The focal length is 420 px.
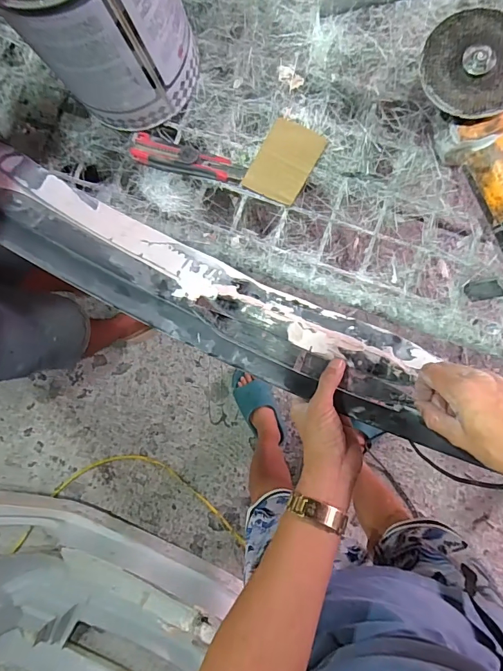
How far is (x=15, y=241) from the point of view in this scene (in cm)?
50.4

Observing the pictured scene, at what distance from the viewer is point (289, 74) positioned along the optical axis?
1.684ft

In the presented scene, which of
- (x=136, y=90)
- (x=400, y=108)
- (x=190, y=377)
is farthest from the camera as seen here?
(x=190, y=377)

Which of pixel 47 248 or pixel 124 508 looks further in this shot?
pixel 124 508

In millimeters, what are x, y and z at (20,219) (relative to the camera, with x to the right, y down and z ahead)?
(-273, -137, 495)

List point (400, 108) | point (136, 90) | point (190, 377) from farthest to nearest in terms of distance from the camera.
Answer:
point (190, 377) → point (400, 108) → point (136, 90)

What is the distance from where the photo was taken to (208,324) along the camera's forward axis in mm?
474

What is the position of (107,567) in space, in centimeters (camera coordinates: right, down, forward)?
(-41.9, 67.6, 122.1)

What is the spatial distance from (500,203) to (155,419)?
3.691ft

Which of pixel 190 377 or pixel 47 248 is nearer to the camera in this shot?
pixel 47 248

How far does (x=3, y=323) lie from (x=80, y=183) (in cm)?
27.1

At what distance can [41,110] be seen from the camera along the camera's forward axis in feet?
1.82

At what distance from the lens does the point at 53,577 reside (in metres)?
1.24

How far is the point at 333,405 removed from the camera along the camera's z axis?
0.45 metres

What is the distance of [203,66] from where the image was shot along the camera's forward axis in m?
0.53

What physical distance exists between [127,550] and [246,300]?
105.5cm

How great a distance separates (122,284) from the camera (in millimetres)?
487

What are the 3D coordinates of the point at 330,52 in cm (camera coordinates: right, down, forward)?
(9.6, -34.1, 50.5)

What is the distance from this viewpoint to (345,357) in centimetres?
46.3

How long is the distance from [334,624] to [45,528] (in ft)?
4.17

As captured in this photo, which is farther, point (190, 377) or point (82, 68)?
point (190, 377)

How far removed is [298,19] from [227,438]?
3.496 feet

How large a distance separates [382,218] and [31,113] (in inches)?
18.90
